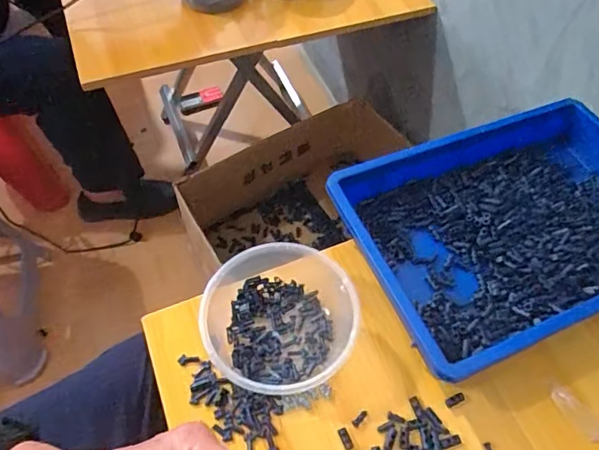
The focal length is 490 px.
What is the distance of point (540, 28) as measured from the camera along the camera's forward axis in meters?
0.672

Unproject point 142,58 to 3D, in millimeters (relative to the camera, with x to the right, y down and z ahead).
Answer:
(-289, -309, 901)

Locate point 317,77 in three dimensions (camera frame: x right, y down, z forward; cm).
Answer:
(5.7, -46.0, 149.9)

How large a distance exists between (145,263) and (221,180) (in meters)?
0.270

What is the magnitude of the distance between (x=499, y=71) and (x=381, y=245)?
1.358 feet

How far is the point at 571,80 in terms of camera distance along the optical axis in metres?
0.637

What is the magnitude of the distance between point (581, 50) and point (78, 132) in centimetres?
92.2

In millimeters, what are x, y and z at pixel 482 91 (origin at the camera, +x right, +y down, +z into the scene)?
(310, -227, 808)

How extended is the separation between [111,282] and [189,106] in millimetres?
580

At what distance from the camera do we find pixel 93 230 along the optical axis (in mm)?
1155

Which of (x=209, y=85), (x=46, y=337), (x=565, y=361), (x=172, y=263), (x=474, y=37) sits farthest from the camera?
(x=209, y=85)

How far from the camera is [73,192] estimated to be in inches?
43.92

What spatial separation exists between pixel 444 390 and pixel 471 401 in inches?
1.06

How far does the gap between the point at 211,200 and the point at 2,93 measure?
1.467 ft

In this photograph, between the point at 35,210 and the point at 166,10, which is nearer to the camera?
the point at 166,10

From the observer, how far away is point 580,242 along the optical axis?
544 millimetres

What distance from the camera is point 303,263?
1.780 ft

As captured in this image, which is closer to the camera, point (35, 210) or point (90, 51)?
point (90, 51)

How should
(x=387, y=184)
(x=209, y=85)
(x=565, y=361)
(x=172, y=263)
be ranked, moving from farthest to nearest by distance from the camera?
(x=209, y=85) → (x=172, y=263) → (x=387, y=184) → (x=565, y=361)

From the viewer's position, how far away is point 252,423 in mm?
464

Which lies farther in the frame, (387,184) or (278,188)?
(278,188)

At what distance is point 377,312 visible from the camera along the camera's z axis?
1.708ft

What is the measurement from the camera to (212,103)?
4.611 ft
